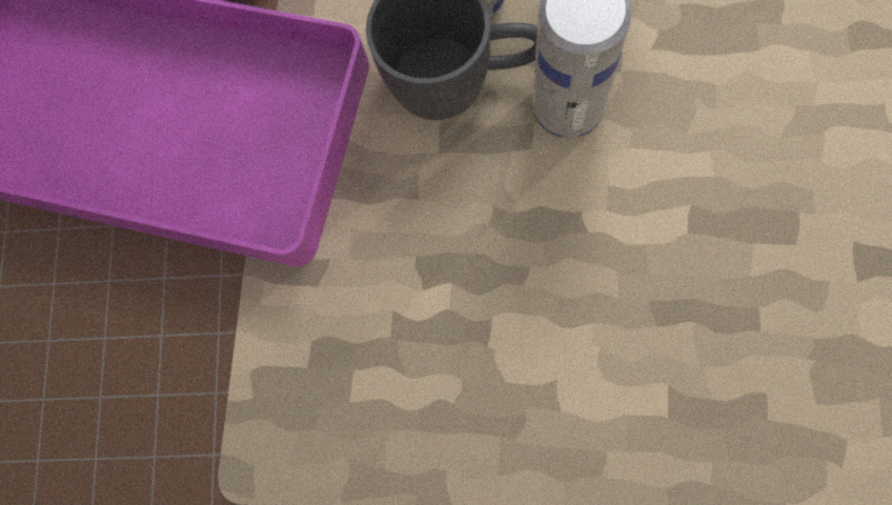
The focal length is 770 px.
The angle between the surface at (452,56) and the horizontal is 0 degrees.
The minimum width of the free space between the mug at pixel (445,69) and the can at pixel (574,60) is 4 millimetres.
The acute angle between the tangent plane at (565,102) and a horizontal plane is 90 degrees.
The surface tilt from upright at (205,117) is 90 degrees.
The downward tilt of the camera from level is 76 degrees.
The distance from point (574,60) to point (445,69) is 158 millimetres.
